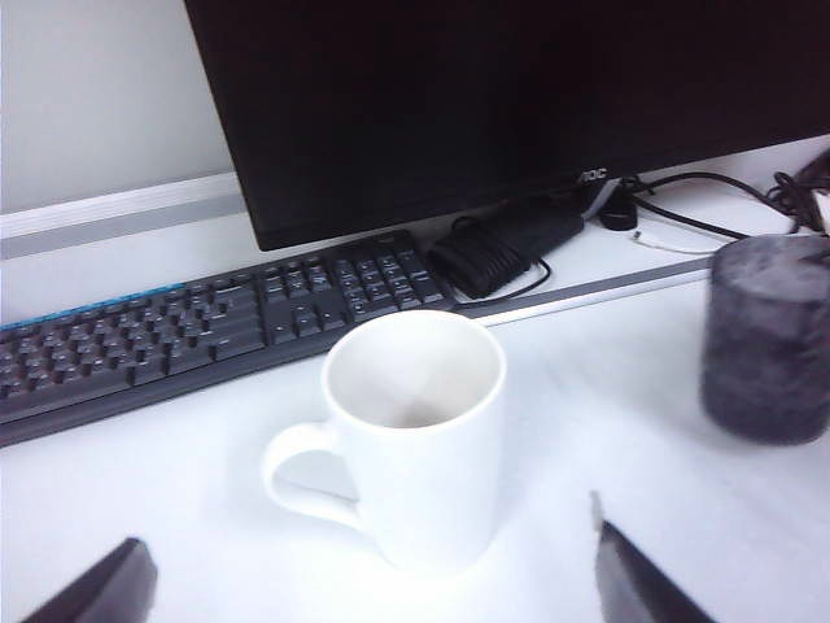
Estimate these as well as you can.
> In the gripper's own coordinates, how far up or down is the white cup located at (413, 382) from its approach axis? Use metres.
0.106 metres down
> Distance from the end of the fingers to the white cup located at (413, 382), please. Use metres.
about 0.221 metres
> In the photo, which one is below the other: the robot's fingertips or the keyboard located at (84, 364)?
the robot's fingertips
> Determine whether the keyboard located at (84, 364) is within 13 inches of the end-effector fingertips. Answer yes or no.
no
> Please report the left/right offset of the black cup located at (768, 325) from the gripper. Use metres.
0.182 metres to the right
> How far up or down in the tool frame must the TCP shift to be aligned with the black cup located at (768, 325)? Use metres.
0.073 metres down
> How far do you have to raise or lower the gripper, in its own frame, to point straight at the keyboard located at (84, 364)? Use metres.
0.171 metres down
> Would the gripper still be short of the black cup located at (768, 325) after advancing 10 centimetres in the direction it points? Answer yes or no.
yes
